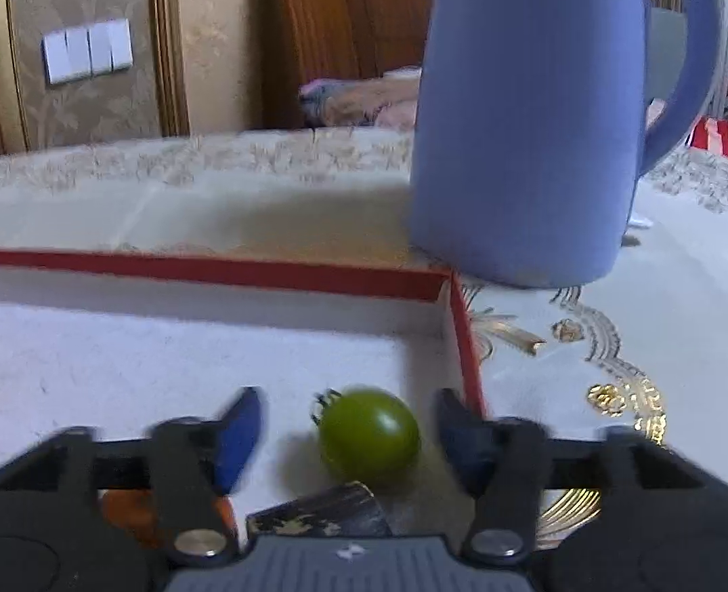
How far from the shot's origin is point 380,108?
92.7 centimetres

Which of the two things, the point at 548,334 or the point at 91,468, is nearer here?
the point at 91,468

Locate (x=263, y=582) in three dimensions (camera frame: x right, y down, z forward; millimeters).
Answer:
(-11, 33, 51)

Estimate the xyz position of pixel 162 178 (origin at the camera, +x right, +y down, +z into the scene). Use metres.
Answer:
(-0.176, -0.102, 0.407)

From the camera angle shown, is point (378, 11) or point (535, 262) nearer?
point (535, 262)

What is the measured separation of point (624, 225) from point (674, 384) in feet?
0.390

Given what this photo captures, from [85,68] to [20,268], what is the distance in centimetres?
72.5

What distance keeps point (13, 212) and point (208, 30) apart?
0.765 m

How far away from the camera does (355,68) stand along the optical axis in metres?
1.115

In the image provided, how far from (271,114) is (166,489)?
1146 mm

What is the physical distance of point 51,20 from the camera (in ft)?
2.166

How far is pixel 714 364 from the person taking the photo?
0.704 ft

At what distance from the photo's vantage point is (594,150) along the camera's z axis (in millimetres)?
243

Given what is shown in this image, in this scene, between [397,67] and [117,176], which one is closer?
[117,176]

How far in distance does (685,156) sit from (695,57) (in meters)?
0.338

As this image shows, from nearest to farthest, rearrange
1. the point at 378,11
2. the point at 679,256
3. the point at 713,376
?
1. the point at 713,376
2. the point at 679,256
3. the point at 378,11

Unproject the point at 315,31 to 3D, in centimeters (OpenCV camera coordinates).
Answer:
(-10.4, -58.5, 101.0)

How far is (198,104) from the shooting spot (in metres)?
0.988

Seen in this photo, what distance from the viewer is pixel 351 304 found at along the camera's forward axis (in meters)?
0.226

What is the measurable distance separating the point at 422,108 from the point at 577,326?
0.158m

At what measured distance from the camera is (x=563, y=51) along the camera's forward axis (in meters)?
0.220

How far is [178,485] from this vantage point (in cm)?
7.2

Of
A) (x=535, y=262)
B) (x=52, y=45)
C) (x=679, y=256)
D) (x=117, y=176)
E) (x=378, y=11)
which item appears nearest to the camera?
(x=535, y=262)
